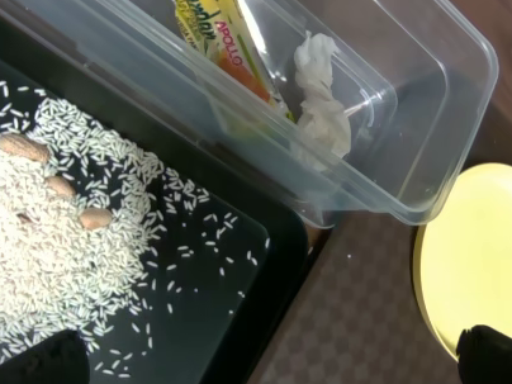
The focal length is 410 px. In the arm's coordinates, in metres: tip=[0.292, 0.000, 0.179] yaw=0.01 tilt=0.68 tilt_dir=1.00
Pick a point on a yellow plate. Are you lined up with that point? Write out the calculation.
Yellow plate: pixel (491, 249)
Spot straight below the gripper: (150, 281)
Gap right in the image ≈ 0.303 m
Gap up in the image ≈ 0.022 m
Image right, in the arm's axes = (cos(yaw), sin(yaw)) = (cos(0.01), sin(0.01)) = (1.000, 0.010)
Image up, in the arm's axes = (-sin(yaw), cos(yaw)) = (-0.010, 1.000)
Move = gap right · image right + gap up · image up = 0.303 · (1.000, 0.010) + 0.022 · (-0.010, 1.000) = (0.303, 0.025) m
Goal = tip + move = (0.292, 0.000) + (0.303, 0.025) = (0.595, 0.025) m
Length of the move = √(0.303² + 0.025²) = 0.304 m
Lined up (within 0.02 m)? 0.304 ≥ 0.02, so no
